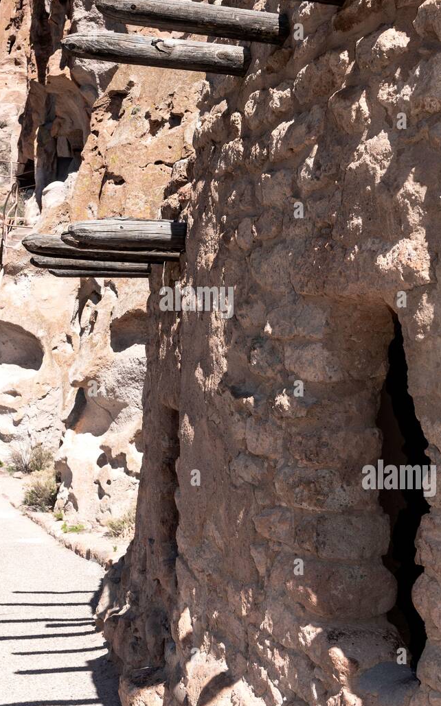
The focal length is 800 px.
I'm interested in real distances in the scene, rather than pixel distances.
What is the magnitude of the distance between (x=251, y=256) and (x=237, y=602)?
130cm

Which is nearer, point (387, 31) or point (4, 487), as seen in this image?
point (387, 31)

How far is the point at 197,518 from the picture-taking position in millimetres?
3515

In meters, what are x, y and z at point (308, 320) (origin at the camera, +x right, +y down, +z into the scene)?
(0.28, -0.10, 2.57)

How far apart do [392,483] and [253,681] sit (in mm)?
901

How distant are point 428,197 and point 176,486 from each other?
120 inches

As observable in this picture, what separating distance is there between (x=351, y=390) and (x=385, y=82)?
0.94 meters

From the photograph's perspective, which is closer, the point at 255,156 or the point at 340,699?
the point at 340,699

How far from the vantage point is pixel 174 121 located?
7834mm

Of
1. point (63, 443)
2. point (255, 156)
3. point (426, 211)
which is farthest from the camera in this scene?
point (63, 443)

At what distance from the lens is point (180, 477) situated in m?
3.85

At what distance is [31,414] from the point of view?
503 inches

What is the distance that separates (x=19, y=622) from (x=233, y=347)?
3955mm

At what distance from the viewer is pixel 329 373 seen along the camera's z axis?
2.50 metres

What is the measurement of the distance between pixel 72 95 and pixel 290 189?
1268 centimetres

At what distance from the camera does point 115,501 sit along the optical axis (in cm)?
909

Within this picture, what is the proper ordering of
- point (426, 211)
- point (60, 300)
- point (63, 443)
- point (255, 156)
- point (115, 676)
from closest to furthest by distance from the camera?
point (426, 211)
point (255, 156)
point (115, 676)
point (63, 443)
point (60, 300)

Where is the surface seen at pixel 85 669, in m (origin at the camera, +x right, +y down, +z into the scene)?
(-0.88, 2.07, 5.25)

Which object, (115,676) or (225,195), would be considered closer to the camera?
(225,195)

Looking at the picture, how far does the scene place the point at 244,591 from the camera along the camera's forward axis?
2.96 metres

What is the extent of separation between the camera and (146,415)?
17.2ft

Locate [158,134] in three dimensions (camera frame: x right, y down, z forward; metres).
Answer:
(-0.64, -2.24, 8.08)

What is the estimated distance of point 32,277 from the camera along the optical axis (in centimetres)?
1333
